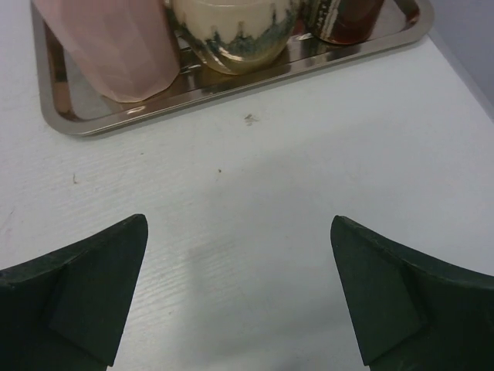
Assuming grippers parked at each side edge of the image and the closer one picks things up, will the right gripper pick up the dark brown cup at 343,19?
yes

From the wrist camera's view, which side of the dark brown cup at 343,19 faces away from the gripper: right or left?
right

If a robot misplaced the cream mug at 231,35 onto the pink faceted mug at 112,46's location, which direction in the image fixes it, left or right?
right

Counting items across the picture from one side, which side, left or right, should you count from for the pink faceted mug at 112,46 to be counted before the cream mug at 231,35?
left

